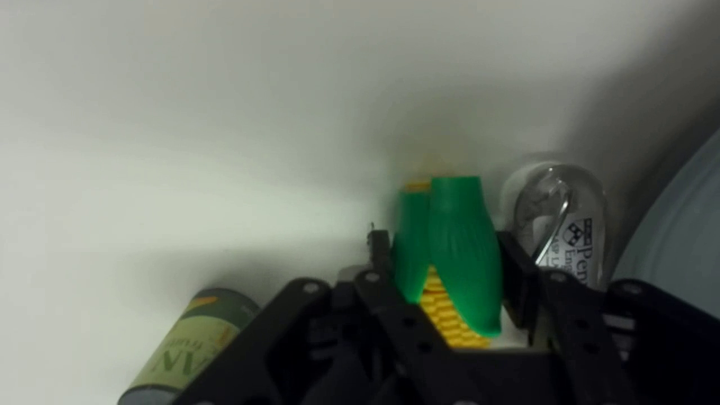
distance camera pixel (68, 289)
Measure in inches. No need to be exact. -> 9 inches
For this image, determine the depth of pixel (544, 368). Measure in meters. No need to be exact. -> 0.09 meters
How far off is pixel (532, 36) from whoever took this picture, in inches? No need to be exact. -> 6 inches
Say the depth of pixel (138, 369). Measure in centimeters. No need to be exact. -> 25 centimeters
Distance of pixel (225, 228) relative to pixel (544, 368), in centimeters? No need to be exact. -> 15 centimeters
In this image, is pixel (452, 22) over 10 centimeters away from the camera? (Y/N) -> Y
